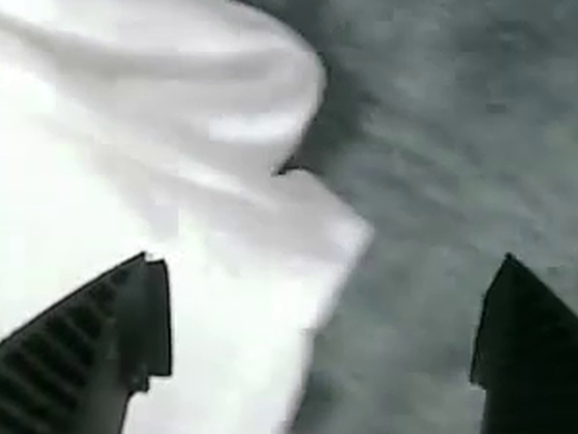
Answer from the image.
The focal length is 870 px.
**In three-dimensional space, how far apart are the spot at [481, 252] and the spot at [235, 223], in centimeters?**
4.5 cm

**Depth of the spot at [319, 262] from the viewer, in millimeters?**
138 mm

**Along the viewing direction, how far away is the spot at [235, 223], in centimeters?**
13.8 cm

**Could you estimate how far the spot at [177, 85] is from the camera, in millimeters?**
137 mm

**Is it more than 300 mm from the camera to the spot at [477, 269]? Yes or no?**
No

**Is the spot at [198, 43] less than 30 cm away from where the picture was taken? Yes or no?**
Yes

